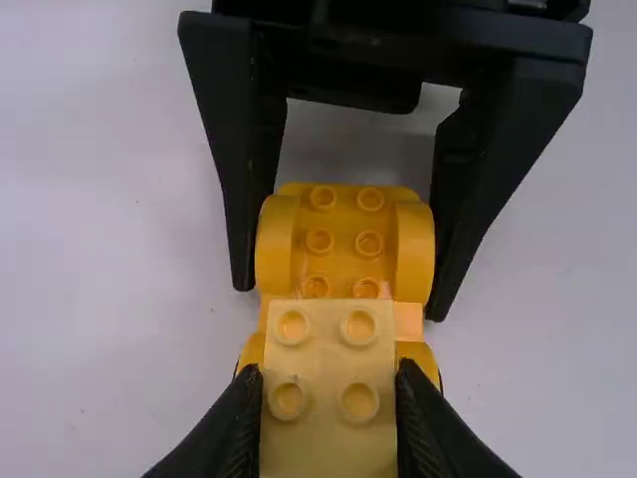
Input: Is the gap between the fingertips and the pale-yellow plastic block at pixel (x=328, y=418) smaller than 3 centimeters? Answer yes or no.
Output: yes
